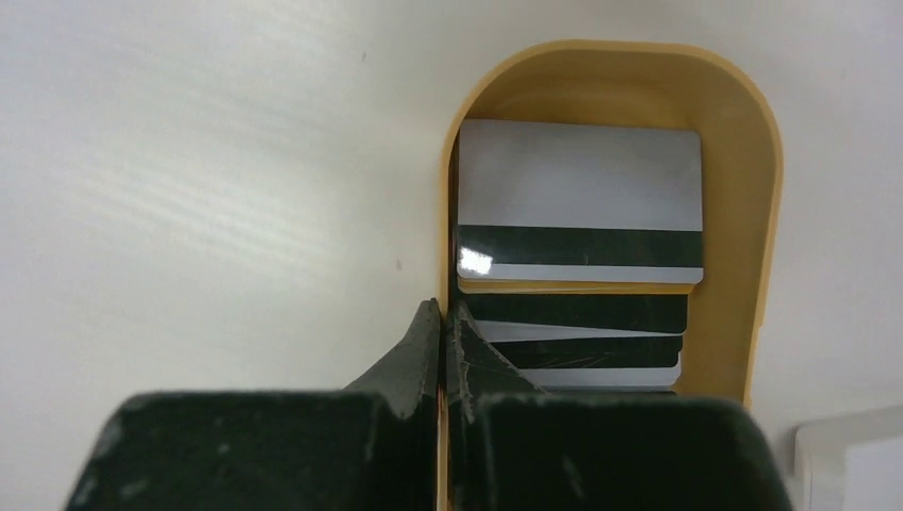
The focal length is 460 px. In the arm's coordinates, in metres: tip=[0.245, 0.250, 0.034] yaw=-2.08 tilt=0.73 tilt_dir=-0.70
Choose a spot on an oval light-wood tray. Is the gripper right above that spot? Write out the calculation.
Oval light-wood tray: at (745, 160)
Going straight down, the gripper lands at: (433, 289)
Offset right in the image: about 0.100 m
Offset up in the image: about 0.048 m
Image right, in the arm's axes = (cos(yaw), sin(yaw)) = (cos(-2.08), sin(-2.08)) = (-0.487, -0.873)
Image up, in the arm's axes = (-sin(yaw), cos(yaw)) = (0.873, -0.487)
Move = offset right * image right + offset up * image up = 0.100 * (-0.487, -0.873) + 0.048 * (0.873, -0.487) = (-0.007, -0.111) m
Target = tip + move = (0.245, 0.250) + (-0.007, -0.111) = (0.238, 0.139) m
Distance to move = sqrt((-0.007)^2 + (-0.111)^2) = 0.111 m
Lined up (within 0.02 m)? 0.111 >= 0.02, so no
